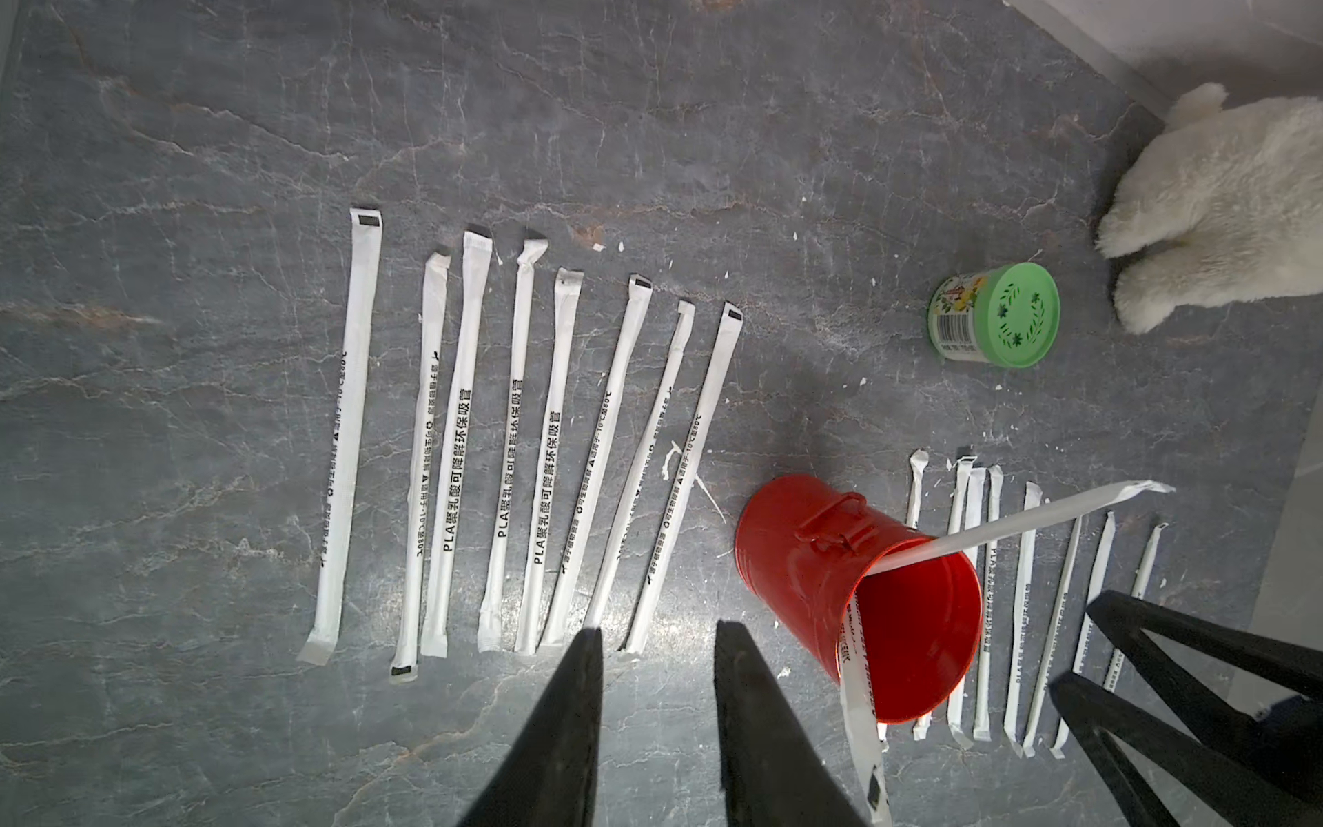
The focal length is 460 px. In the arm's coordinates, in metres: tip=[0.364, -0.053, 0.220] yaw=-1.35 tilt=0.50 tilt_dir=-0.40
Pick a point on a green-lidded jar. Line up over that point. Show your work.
Green-lidded jar: at (1000, 315)
Spot straight below the gripper: (561, 460)
Gap right in the picture ≈ 0.290 m
Gap up in the picture ≈ 0.086 m
Picture right, in the arm's axes = (cos(yaw), sin(yaw)) = (cos(-1.35), sin(-1.35)) = (0.219, -0.976)
Picture up, in the arm's axes = (-sin(yaw), cos(yaw)) = (0.976, 0.219)
Move = gap right * picture right + gap up * picture up = 0.290 * (0.219, -0.976) + 0.086 * (0.976, 0.219) = (0.147, -0.264) m
New position = tip + move = (0.364, -0.053) + (0.147, -0.264) = (0.511, -0.317) m
Length of the move = sqrt(0.147^2 + (-0.264)^2) = 0.302 m
Already lined up (within 0.02 m)? 0.302 >= 0.02, so no
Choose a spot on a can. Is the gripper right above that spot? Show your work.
Can: at (808, 558)
Spot straight below the gripper: (561, 460)
Gap right in the picture ≈ 0.124 m
Gap up in the picture ≈ -0.044 m
Picture right, in the arm's axes = (cos(yaw), sin(yaw)) = (cos(-1.35), sin(-1.35)) = (0.219, -0.976)
Picture up, in the arm's axes = (-sin(yaw), cos(yaw)) = (0.976, 0.219)
Move = gap right * picture right + gap up * picture up = 0.124 * (0.219, -0.976) + (-0.044) * (0.976, 0.219) = (-0.016, -0.131) m
New position = tip + move = (0.364, -0.053) + (-0.016, -0.131) = (0.348, -0.184) m
Length of the move = sqrt((-0.016)^2 + (-0.131)^2) = 0.132 m
Lined up (within 0.02 m)? 0.132 >= 0.02, so no
